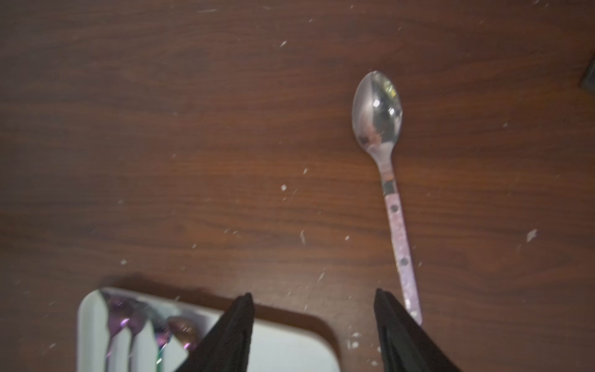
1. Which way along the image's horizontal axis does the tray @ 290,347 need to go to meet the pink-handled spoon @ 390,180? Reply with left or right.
right
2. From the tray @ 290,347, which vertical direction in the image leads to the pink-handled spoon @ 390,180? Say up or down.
up
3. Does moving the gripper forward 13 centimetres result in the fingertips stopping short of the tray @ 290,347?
no
